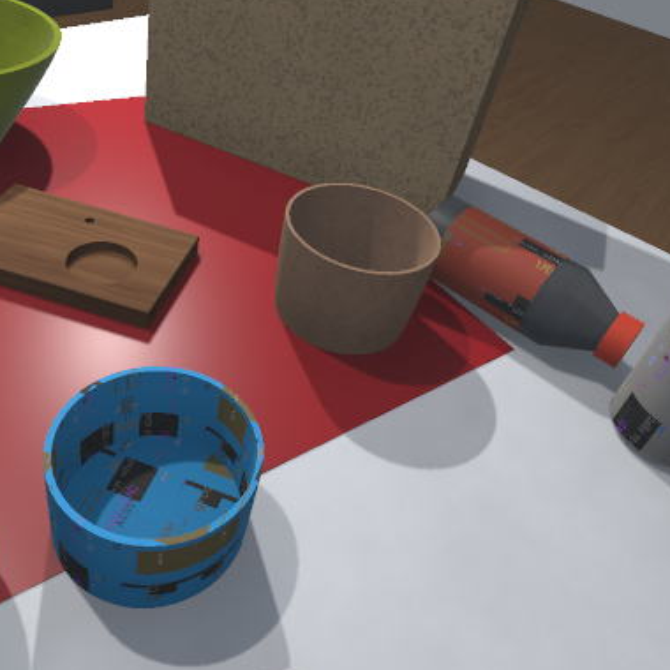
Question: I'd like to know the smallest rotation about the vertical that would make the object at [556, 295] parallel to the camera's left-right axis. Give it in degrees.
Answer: 39

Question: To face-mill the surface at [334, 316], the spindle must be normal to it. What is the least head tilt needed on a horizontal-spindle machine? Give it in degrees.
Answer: 4

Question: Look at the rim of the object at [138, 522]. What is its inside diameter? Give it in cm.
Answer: 7

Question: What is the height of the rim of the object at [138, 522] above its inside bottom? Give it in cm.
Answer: 4

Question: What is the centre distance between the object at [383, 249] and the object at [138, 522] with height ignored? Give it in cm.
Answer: 17

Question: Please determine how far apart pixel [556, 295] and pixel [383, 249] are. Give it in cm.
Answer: 10

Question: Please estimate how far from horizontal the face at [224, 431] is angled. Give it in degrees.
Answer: 89

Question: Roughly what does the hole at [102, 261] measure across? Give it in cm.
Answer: 4

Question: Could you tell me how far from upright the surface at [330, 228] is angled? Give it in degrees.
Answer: 4

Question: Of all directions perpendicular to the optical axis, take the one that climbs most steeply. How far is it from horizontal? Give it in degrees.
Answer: 49

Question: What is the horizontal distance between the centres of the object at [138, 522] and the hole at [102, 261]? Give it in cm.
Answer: 15

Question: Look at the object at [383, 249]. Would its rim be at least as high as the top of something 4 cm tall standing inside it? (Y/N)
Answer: Y

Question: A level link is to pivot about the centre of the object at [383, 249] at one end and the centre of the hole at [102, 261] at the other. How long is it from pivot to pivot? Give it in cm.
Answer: 14

